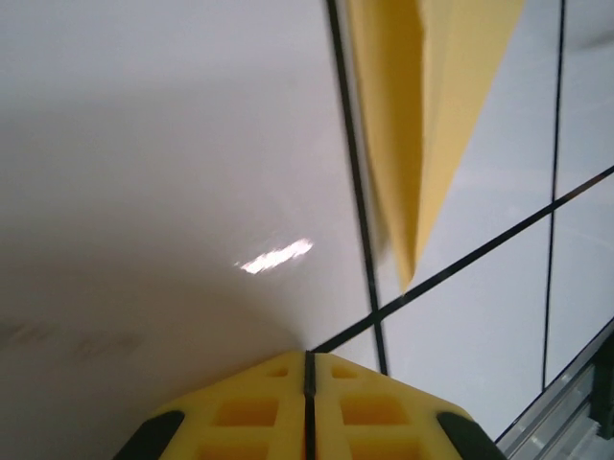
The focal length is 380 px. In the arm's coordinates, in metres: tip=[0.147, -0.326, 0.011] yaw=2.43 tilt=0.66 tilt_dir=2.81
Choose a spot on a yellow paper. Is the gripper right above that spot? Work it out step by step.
Yellow paper: pixel (427, 55)
Spot straight below the gripper: (303, 364)
Offset right in the picture ≈ 0.035 m
Offset up in the picture ≈ 0.077 m
Picture right, in the arm's axes = (cos(yaw), sin(yaw)) = (cos(2.43), sin(2.43)) = (-0.757, 0.653)
Picture up, in the arm's axes = (-sin(yaw), cos(yaw)) = (-0.653, -0.757)
Move = offset right · picture right + offset up · picture up = 0.035 · (-0.757, 0.653) + 0.077 · (-0.653, -0.757) = (-0.077, -0.035) m
Target = tip + move = (0.147, -0.326) + (-0.077, -0.035) = (0.070, -0.361) m
Distance to move = √((-0.077)² + (-0.035)²) = 0.085 m
Lined up (within 0.02 m)? 0.085 ≥ 0.02, so no
